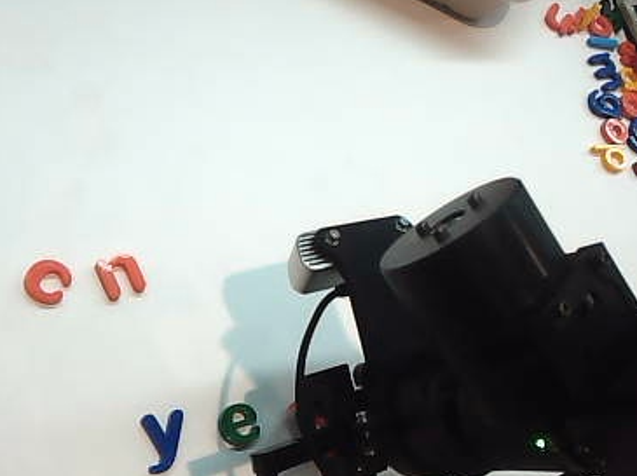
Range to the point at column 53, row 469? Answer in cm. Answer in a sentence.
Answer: The distance from the camera to the point at column 53, row 469 is 39.8 cm.
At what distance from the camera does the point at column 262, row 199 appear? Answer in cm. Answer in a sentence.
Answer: The depth of the point at column 262, row 199 is 50.9 cm.
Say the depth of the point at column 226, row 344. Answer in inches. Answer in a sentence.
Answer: From where the picture was taken, the point at column 226, row 344 is about 18.1 in away.
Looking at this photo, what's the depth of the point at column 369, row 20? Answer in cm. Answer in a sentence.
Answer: The distance between the lens and the point at column 369, row 20 is 60.6 cm.
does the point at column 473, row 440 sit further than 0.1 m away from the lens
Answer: yes
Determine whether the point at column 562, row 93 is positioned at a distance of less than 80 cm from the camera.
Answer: yes
